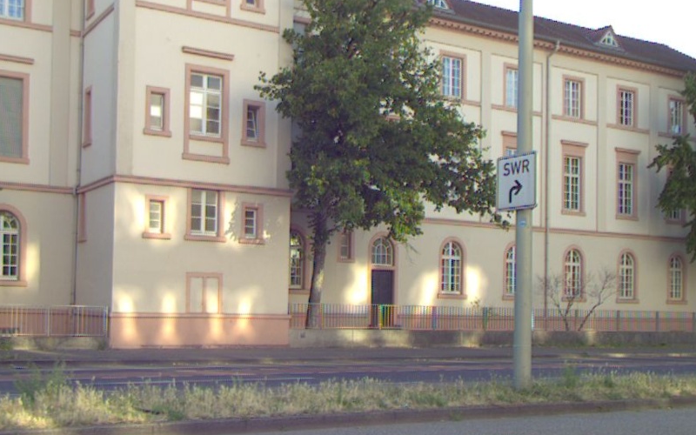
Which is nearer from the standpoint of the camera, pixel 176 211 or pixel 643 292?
pixel 176 211

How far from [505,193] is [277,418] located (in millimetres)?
5120

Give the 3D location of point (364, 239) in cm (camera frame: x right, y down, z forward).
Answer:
(58, 87, 3409)

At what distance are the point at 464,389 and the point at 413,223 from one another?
1942 cm

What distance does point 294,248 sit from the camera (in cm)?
3225

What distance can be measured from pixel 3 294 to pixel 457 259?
18.9 metres

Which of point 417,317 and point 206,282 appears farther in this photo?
point 417,317

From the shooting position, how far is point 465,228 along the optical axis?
37.1 metres

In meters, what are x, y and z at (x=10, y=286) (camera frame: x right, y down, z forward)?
(-10.60, 2.05, 25.72)

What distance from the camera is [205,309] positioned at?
83.2 ft

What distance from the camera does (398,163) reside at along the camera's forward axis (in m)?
27.4

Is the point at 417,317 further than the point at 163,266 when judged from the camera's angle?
Yes

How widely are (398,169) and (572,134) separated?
653 inches

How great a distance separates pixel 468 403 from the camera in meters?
10.9

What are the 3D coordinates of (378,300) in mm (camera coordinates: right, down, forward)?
(974, 2714, 29319)

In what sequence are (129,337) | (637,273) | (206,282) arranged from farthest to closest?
(637,273), (206,282), (129,337)

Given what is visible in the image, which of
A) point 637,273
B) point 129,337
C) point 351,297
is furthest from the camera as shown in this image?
point 637,273

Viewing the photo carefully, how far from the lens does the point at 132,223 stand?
2430 cm

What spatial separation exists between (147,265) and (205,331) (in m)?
2.65

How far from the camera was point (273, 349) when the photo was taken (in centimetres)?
2366

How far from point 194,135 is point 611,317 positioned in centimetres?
1904

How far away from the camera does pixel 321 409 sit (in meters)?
9.62

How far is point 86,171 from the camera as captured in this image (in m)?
26.2
